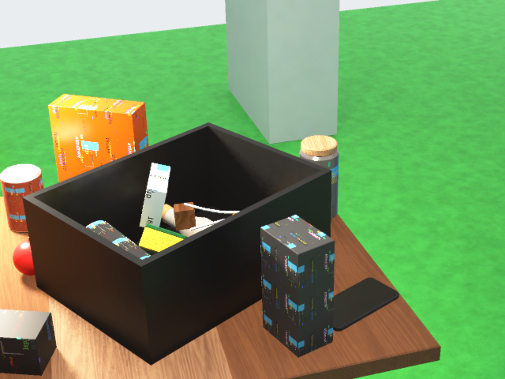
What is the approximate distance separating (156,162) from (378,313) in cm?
47.5

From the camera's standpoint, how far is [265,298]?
1339mm

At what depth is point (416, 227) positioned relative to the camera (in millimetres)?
3493

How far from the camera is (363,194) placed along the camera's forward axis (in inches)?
147.59

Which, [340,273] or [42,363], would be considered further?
[340,273]

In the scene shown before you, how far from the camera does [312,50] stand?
4062mm

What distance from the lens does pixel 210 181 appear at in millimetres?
1691

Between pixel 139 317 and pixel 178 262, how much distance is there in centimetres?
9.7

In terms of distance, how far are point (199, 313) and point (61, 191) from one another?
1.028ft

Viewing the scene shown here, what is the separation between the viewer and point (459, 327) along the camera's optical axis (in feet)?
9.561

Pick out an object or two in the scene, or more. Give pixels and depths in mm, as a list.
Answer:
- cube (184,216): 1478 mm
- sponge (158,238): 1353 mm

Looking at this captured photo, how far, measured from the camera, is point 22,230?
1.642m

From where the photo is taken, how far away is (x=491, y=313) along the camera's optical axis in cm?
297.9

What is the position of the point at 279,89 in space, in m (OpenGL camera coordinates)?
(0.126, 0.460, -4.104)

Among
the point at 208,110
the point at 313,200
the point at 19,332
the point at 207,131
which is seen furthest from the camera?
the point at 208,110

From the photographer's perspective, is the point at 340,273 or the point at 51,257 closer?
the point at 51,257

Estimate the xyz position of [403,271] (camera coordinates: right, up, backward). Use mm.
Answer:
(547, -295, -3220)

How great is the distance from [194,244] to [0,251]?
19.04 inches
